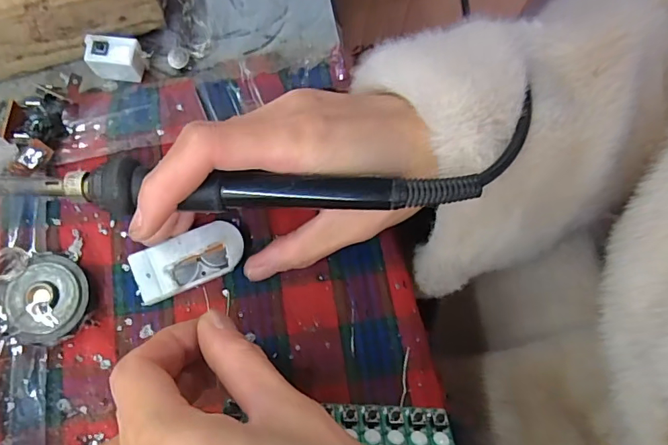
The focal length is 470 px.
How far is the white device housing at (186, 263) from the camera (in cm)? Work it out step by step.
Edges: (135, 282), (243, 237)
Physical size ~ 5.3 cm
Apparent size = sqrt((243 - 135)**2 + (282 - 237)**2) = 117 px
Depth = focal length * physical size / apparent size = 470 * 5.3 / 117 = 21.3 cm
